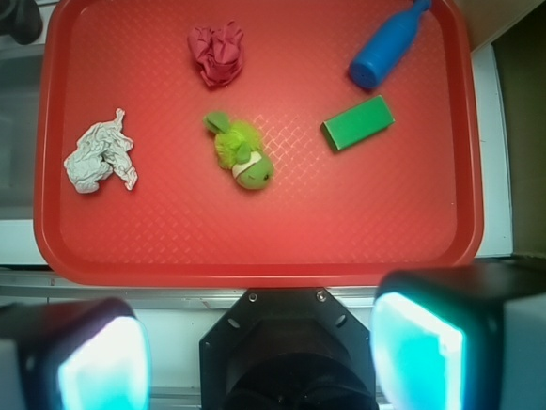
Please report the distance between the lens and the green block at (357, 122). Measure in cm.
28.9
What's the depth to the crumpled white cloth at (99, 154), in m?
0.275
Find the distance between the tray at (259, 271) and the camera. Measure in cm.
27.7
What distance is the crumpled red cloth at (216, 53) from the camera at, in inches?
10.6
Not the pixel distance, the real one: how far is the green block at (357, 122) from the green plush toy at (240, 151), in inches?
4.5
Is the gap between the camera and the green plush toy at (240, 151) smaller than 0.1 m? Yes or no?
no
